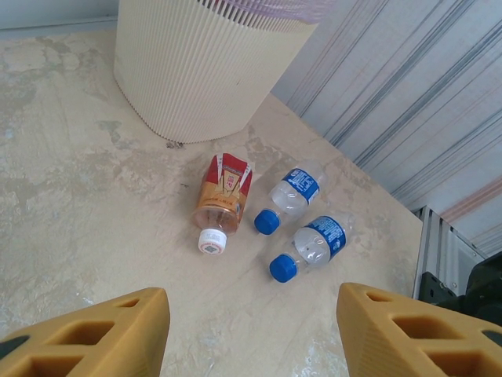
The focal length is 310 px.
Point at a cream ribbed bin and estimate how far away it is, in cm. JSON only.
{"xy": [199, 63], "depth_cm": 34.7}
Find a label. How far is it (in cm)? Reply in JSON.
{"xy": [328, 228], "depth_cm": 40.8}
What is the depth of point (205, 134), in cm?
46.5
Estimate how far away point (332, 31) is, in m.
0.63
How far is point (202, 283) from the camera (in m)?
0.34
